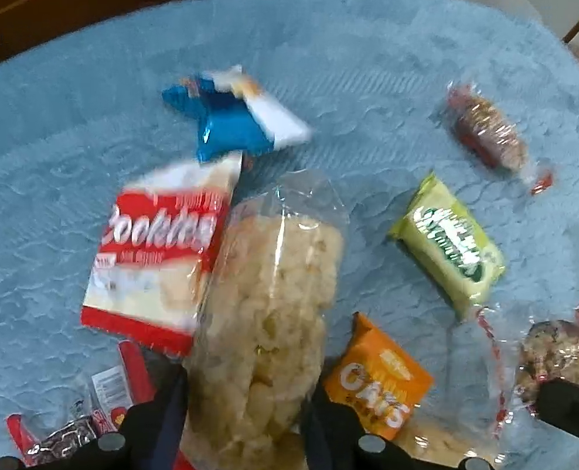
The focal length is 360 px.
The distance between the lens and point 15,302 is 14.5 cm.
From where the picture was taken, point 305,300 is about 10.0 cm away.
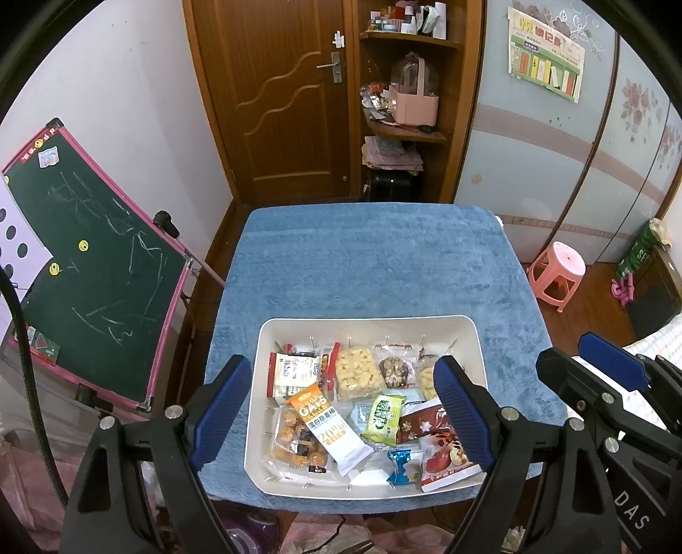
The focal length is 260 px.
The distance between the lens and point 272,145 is 143.5 cm.
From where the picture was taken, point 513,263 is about 51.2 cm away.
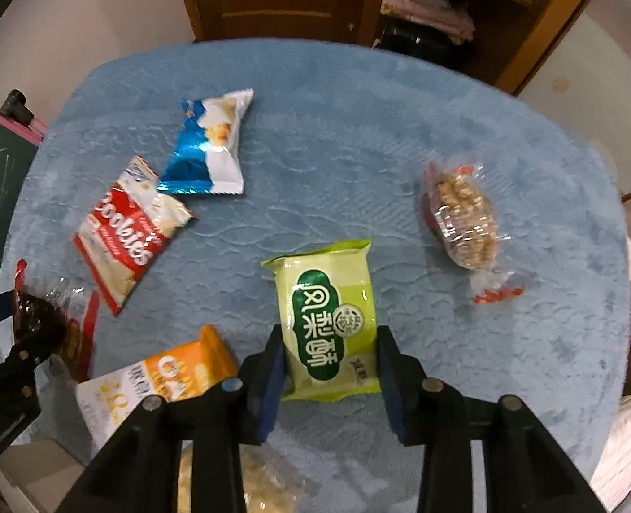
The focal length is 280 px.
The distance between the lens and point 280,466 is 11.7 cm.
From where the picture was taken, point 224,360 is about 12.3 cm away.
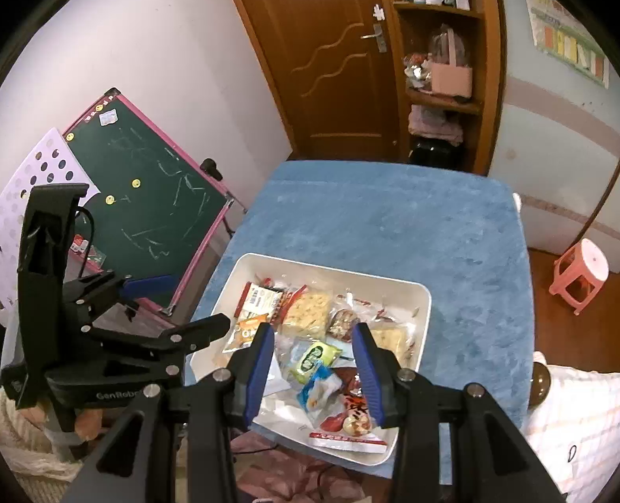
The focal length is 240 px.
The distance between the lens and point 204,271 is 120.6 cm.
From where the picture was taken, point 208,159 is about 79.8 cm away.
